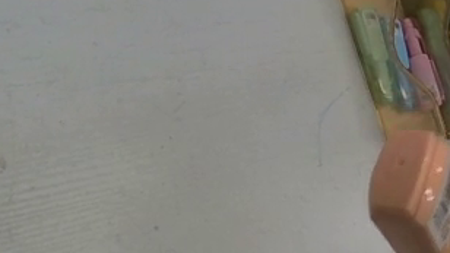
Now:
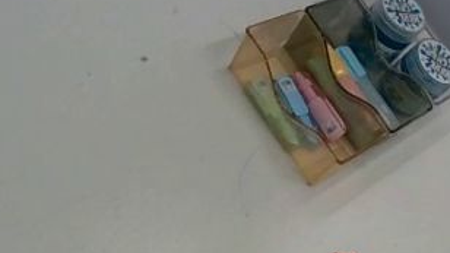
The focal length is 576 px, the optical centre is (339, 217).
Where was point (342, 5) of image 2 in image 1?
out of view
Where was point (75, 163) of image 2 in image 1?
[141, 31]
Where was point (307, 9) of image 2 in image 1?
out of view
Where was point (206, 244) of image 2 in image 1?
[269, 186]
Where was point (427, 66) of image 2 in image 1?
out of view
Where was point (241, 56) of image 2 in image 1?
out of view
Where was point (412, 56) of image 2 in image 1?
out of view
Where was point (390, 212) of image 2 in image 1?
out of view
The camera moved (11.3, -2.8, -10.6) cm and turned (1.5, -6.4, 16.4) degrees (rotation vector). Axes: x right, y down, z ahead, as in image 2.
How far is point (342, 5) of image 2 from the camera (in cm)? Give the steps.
Same point in image 1: out of view, so can't triangulate
Estimated depth ≈ 63.3 cm
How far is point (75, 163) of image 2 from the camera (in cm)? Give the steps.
Same point in image 1: (141, 31)
Lens distortion: small
With the camera's turn undone = (141, 31) rotated by (-1.5, 6.4, -16.4) degrees = (171, 105)
Parallax in x = 171 - 75 = 96 px
Pixels from centre = 171 - 339 = -168 px
Depth = (focal length · move right - pixels from centre · move ahead) / parallax = (576 · 11.3 - (-168) · (-10.6)) / 96 = (6508.8 - 1780.8) / 96 = 4728 / 96 = 49.2 cm
